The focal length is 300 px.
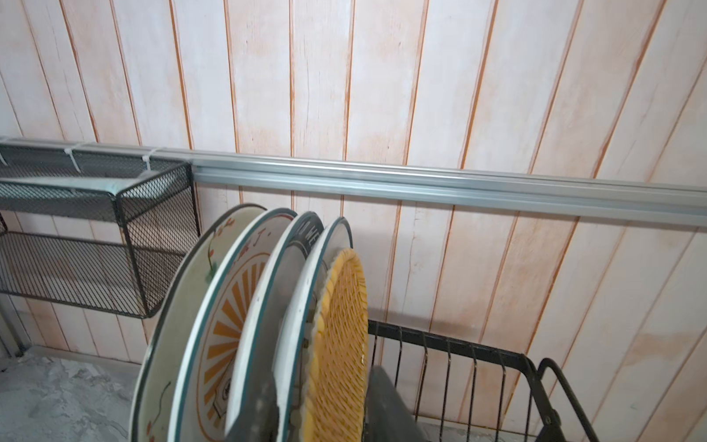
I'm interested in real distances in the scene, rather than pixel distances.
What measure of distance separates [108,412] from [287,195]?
0.441 metres

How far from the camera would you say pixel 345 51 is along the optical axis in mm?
327

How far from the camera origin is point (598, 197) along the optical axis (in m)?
0.327

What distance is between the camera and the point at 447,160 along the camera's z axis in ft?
1.201

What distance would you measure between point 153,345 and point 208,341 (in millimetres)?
24

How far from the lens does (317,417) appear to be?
139mm

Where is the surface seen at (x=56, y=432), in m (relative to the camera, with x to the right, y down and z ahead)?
(-0.450, 0.300, 0.404)

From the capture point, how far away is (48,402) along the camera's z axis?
1.438 ft

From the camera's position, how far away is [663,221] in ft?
1.085

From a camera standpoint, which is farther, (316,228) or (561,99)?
(561,99)

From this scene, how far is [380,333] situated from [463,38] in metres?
0.300

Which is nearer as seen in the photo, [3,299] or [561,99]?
[561,99]

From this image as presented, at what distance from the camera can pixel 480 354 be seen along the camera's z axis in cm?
31.2

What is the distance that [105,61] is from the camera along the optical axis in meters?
0.336

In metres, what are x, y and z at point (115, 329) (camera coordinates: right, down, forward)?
(-0.445, 0.188, 0.508)

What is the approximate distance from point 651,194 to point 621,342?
0.743ft
